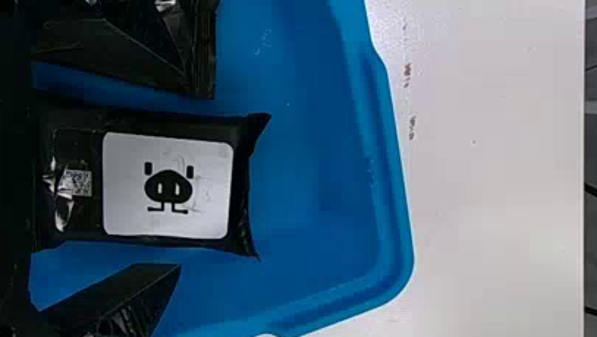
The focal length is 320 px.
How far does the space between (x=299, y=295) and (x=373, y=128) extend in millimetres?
93

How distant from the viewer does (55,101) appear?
16.6 cm

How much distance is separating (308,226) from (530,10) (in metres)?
0.212

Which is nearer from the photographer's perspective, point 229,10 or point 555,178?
point 229,10

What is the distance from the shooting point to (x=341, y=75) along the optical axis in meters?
0.145

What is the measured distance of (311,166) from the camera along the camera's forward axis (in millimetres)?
212

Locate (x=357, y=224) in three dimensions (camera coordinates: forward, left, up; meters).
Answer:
(0.182, -0.034, -0.032)

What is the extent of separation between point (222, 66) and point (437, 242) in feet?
0.676

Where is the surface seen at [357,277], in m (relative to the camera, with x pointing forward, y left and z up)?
(0.165, -0.031, -0.057)

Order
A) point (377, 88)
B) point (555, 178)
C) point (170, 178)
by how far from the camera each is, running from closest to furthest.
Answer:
1. point (377, 88)
2. point (170, 178)
3. point (555, 178)

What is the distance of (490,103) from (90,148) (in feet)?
0.841

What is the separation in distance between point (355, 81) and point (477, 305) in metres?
0.247

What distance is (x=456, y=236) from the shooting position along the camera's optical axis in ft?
0.826

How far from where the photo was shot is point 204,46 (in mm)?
167

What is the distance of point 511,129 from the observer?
23.5 cm

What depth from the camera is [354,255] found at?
0.177 metres

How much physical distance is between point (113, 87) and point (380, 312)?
0.252m

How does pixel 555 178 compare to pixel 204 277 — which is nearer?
pixel 204 277

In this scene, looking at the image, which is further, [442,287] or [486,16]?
[442,287]

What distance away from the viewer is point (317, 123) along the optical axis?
7.63 inches

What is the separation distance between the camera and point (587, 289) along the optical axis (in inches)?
52.99

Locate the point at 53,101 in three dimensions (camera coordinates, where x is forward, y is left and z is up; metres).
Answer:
(0.165, 0.128, 0.035)

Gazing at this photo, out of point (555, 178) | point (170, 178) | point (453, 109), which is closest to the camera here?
point (170, 178)
